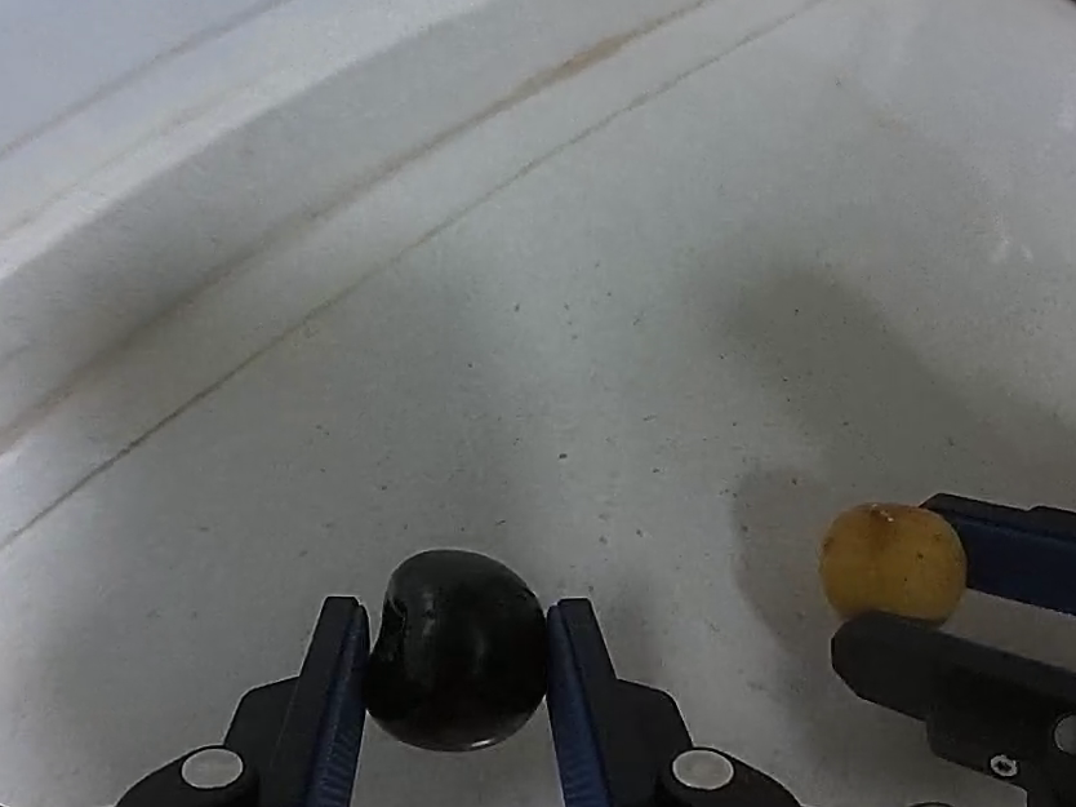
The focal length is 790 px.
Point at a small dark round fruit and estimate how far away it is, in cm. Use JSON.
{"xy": [461, 659], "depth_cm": 10.7}
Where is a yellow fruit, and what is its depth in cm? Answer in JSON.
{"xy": [898, 559], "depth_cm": 12.0}
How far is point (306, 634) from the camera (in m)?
0.158
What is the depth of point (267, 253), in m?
0.213
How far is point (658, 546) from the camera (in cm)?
16.5
